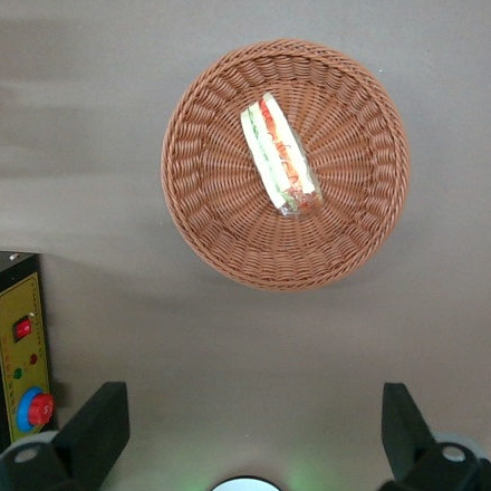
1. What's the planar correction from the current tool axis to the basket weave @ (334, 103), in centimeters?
6.7 centimeters right, 17.0 centimeters up
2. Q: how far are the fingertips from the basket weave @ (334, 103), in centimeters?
44.0 centimeters
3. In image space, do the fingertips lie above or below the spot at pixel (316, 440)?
above
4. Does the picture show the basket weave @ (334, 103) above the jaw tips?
yes
